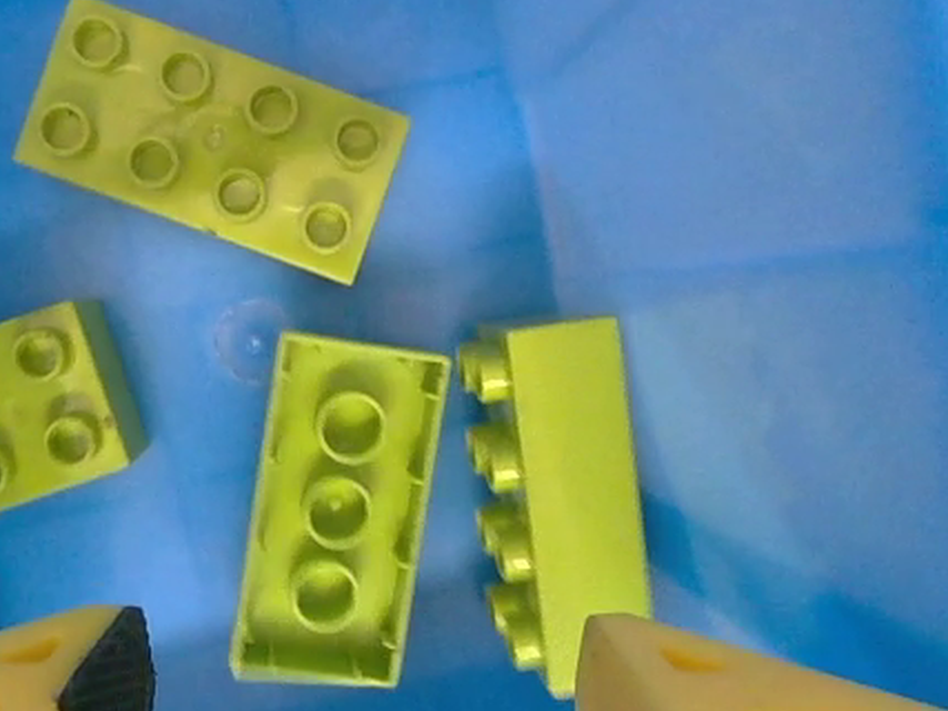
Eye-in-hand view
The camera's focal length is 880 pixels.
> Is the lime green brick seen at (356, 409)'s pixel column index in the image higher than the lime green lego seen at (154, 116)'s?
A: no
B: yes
B: yes
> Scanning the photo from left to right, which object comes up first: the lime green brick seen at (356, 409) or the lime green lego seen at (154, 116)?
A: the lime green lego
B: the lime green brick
A: the lime green lego
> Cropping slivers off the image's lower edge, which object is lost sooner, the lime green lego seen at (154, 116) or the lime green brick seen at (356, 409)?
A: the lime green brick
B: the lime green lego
A: the lime green brick
